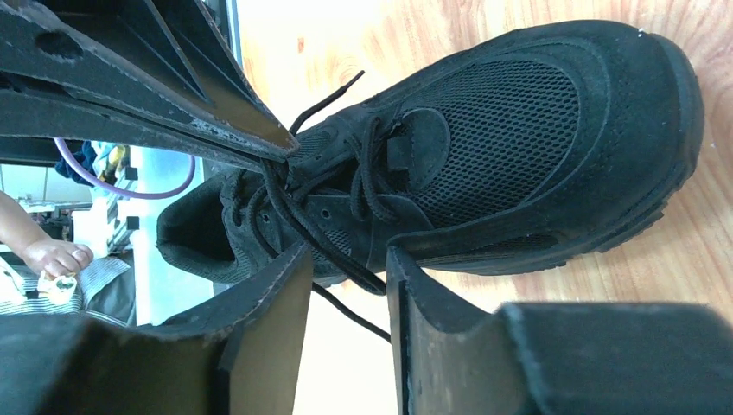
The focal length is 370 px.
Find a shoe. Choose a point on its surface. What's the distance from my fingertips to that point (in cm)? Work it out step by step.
Where the fingertips would meet: at (347, 250), depth ≈ 14.9 cm
Shoe: at (515, 159), depth ≈ 11.4 cm
Forward = object depth - fingertip depth = 11.4 - 14.9 = -3.5 cm
Right of the fingertips ≈ 5.3 cm
Down from the fingertips ≈ -3.2 cm
Straight-line distance = sqrt(forward^2 + right^2 + down^2) = sqrt((-3.5)^2 + 5.3^2 + (-3.2)^2) = 7.1 cm
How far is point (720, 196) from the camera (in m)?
0.13
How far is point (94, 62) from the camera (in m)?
0.10
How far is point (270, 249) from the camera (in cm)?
16.7
